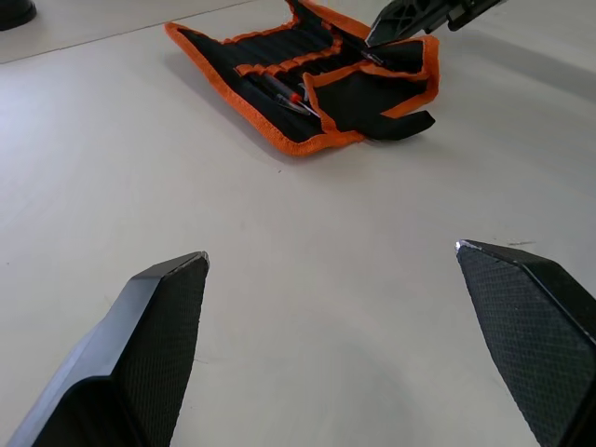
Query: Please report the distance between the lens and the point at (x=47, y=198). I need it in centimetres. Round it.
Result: 17 cm
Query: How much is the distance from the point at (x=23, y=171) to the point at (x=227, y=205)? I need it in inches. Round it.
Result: 4 in
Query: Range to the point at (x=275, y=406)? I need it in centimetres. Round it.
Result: 12 cm
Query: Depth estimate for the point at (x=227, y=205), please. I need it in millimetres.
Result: 186 mm
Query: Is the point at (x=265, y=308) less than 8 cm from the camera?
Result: no
